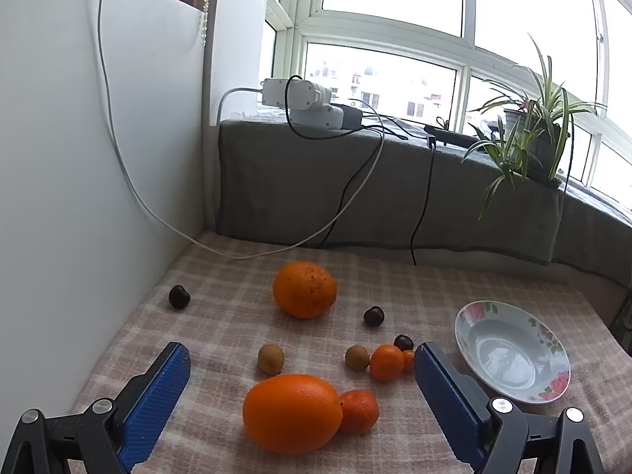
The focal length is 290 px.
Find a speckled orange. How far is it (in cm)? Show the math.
Location: (304, 290)
Endpoints: (279, 270), (328, 309)
Size in the image = sqrt((328 - 279)**2 + (309 - 270)**2) = 63 px
Real size ~ 7.2 cm
Depth = focal length * real size / size in the image = 290 * 7.2 / 63 = 33.1 cm
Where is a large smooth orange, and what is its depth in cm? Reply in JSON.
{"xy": [292, 413], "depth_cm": 17.8}
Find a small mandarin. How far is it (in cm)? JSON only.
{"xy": [358, 412], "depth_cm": 20.8}
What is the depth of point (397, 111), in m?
1.058
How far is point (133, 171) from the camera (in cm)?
28.1
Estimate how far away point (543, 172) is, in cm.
36.8
